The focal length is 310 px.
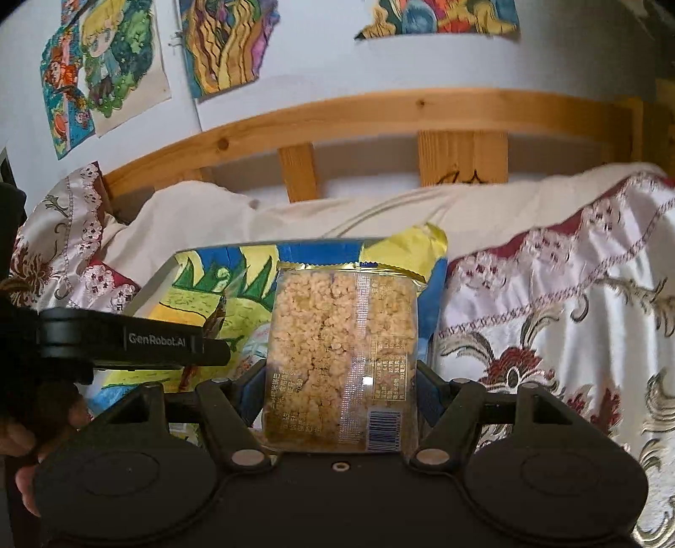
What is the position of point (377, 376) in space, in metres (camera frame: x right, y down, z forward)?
(0.015, 0.035, 0.128)

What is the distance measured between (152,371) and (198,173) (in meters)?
0.318

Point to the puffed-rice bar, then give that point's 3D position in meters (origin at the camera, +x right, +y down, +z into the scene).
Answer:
[338,354], at (-0.001, 0.027, 0.134)

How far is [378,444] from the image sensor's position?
114 mm

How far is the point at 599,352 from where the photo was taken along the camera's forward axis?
15.2 cm

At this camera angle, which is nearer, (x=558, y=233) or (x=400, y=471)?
(x=400, y=471)

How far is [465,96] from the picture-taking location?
0.990 ft

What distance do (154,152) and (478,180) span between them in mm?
516

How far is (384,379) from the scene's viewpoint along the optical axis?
0.418 ft

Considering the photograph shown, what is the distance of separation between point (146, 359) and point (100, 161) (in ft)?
2.368

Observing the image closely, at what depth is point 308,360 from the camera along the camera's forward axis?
133 mm

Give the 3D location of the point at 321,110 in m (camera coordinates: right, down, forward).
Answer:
(-0.025, -0.229, 0.353)

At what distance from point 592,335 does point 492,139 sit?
0.882ft

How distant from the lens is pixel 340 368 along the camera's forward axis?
13.0cm

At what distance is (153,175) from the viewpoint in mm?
462

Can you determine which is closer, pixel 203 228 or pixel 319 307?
pixel 319 307

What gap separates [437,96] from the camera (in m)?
0.311

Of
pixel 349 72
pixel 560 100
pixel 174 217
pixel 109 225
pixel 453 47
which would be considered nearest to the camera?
pixel 560 100
